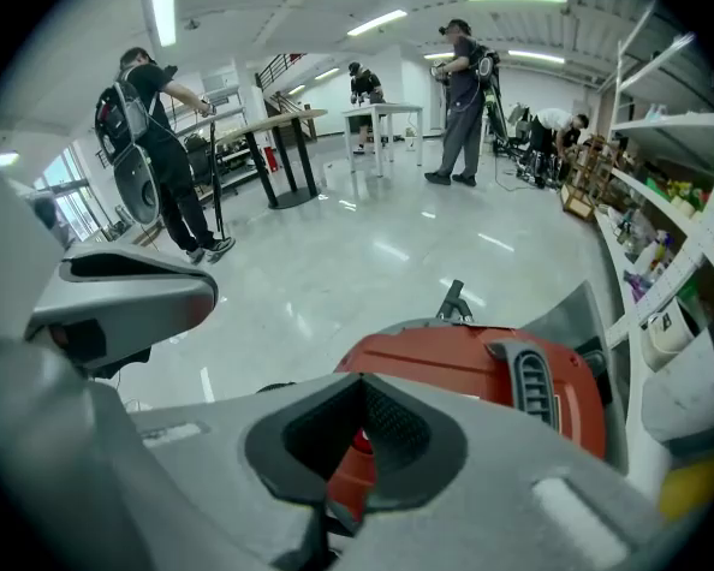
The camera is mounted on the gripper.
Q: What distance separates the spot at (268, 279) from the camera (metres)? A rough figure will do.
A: 0.91
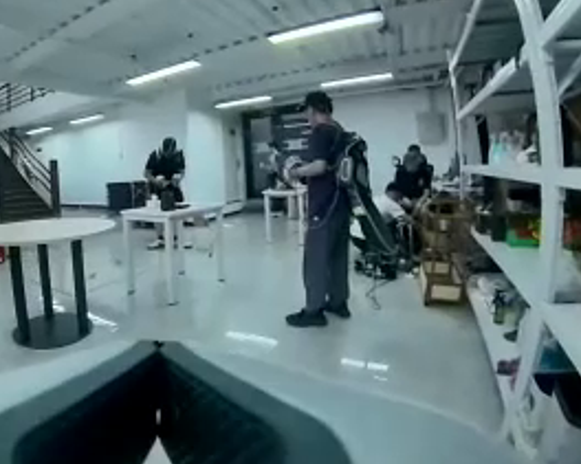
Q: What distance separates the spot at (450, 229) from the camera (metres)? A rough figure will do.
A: 2.86
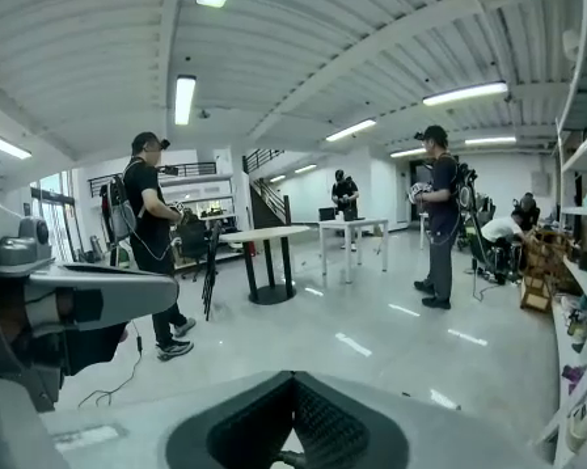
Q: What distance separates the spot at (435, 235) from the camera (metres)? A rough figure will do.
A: 1.51
